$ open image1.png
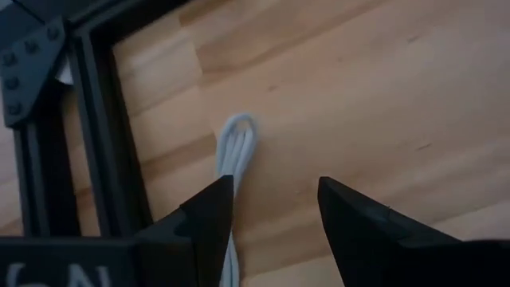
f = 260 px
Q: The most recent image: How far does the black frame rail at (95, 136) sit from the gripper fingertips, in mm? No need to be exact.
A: 128 mm
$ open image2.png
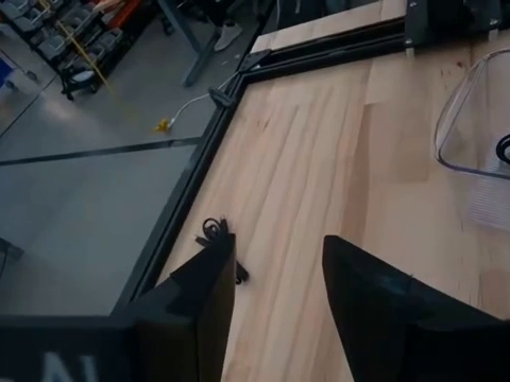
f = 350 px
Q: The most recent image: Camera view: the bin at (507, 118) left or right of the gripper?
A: right
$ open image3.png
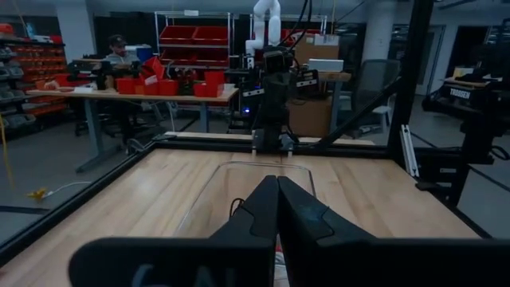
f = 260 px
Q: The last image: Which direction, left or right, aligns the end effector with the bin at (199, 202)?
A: left
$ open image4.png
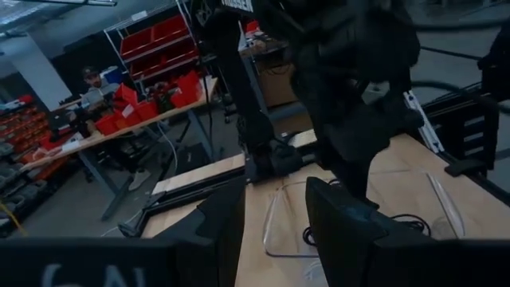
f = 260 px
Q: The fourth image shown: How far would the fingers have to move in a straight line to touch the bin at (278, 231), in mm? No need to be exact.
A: 437 mm
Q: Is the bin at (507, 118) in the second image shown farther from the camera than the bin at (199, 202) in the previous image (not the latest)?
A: no
